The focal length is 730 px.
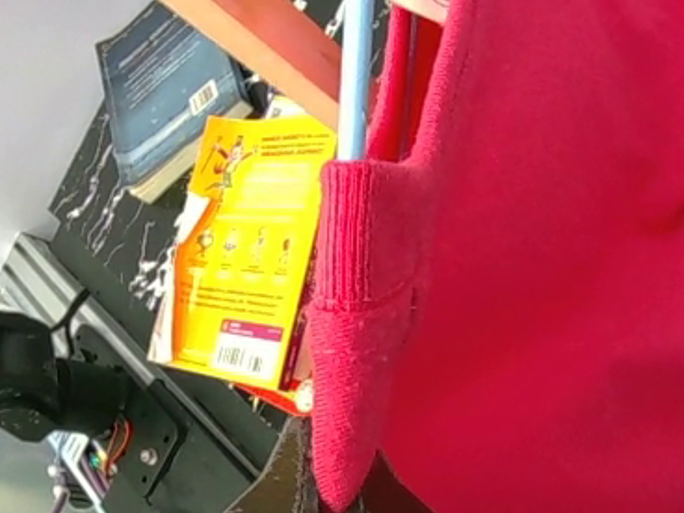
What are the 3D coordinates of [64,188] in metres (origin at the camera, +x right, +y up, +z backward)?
(-0.314, 0.075, -0.831)

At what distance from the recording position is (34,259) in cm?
82.2

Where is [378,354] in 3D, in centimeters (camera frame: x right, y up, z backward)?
(0.5, -1.3, -9.5)

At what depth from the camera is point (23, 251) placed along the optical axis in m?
0.842

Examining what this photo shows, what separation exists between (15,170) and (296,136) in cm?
44.2

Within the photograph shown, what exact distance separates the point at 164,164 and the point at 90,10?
0.800 ft

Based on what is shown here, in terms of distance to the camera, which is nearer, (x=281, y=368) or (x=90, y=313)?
(x=281, y=368)

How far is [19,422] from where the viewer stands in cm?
55.4

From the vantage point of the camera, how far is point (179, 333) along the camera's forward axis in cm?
53.9

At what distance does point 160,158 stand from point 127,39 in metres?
0.179

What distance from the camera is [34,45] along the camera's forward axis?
0.785 metres

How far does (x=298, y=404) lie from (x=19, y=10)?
531 mm

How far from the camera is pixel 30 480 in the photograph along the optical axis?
2.303 ft

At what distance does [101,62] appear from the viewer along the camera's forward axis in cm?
79.6

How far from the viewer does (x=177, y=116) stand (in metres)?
0.693

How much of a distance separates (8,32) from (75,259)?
0.783 ft

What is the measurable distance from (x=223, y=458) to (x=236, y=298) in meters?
0.131

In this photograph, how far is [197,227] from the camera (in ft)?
1.823

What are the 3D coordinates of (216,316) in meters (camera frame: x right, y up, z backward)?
(-0.091, -0.044, -0.526)
